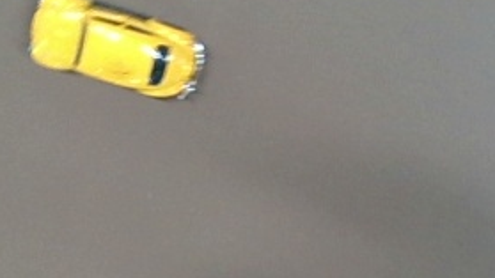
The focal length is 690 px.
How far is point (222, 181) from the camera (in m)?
0.47
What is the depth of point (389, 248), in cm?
47.7
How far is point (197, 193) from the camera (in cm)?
47.6
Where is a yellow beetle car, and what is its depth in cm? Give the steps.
Location: (112, 45)
Opposite edges: (33, 22), (200, 70)
Size in pixels = √((200 − 33)² + (70 − 22)²) = 174 px
Physical size ≈ 10.6 cm
Depth = focal length × physical size / size in pixels = 690 × 10.6 / 174 = 42.0 cm
